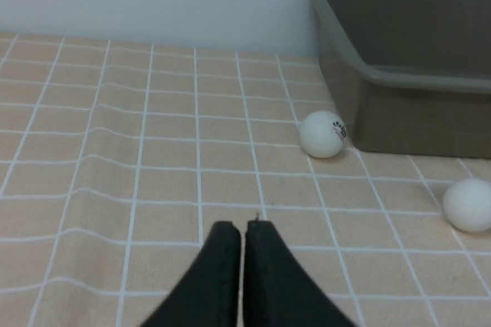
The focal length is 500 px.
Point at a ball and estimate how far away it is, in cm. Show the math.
Position in the image: (322, 135)
Edge pixels: (299, 134), (346, 134)
Apparent size = 346 - 299 = 47 px
Real size ~ 3.9 cm
Distance from the camera = focal length * real size / apparent size = 500 * 3.9 / 47 = 41.5 cm
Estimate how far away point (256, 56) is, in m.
0.579
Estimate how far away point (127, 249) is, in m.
0.326
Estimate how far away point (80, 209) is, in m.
0.345
